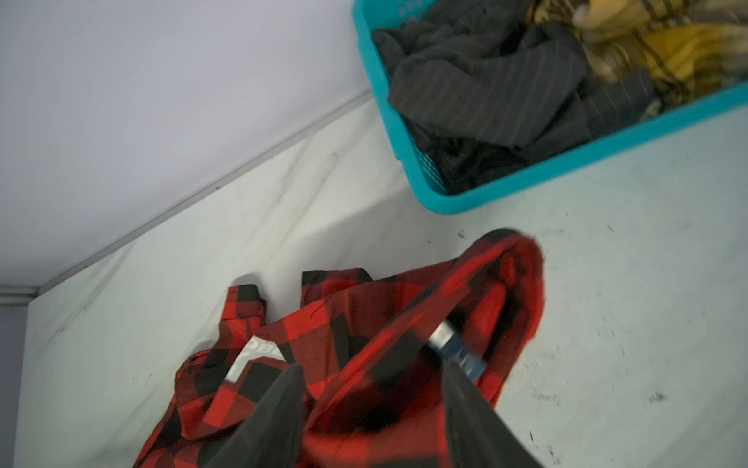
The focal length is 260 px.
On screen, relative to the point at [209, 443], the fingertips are higher.
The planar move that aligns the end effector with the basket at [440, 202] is 5.8 centimeters to the right and 1.1 centimeters up.
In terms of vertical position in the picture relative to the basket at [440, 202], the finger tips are further down.
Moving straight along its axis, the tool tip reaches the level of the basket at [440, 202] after 13.2 centimeters.
